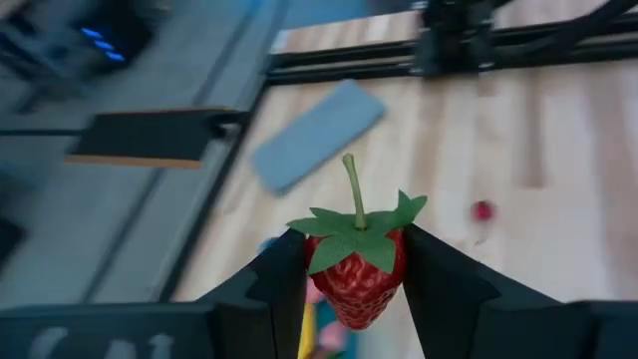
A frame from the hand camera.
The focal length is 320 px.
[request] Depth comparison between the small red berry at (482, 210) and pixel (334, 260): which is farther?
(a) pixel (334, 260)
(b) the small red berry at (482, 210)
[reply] b
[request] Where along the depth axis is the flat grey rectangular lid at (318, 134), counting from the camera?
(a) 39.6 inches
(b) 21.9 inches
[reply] b
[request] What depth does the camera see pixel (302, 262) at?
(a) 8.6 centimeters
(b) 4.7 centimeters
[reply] a
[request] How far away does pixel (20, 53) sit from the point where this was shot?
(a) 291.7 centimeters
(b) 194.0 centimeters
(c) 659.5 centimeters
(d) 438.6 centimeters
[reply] a
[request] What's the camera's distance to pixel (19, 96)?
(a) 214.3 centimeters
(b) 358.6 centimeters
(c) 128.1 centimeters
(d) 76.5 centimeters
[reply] b
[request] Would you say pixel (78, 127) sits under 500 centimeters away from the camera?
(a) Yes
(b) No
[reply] a
